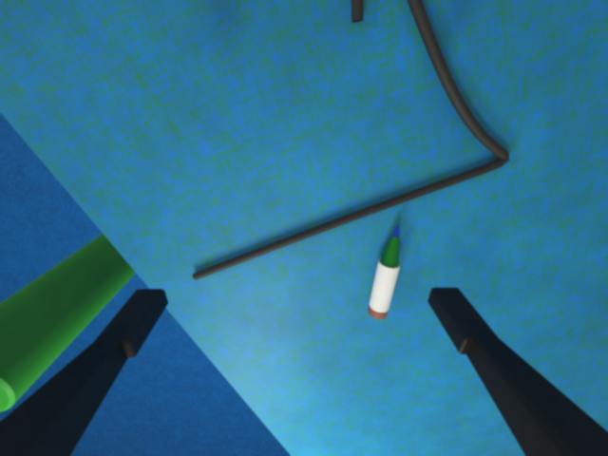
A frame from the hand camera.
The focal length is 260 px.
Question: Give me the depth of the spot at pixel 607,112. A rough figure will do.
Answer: 7 in

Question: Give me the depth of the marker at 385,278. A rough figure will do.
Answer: 8 in

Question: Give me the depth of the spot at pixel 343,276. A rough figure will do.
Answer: 9 in

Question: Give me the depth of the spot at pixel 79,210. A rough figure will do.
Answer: 37 in

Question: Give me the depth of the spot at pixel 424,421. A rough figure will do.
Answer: 13 in

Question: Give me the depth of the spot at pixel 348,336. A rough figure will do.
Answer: 10 in

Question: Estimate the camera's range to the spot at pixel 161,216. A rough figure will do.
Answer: 8 in

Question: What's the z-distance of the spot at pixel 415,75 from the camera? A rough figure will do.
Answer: 6 in

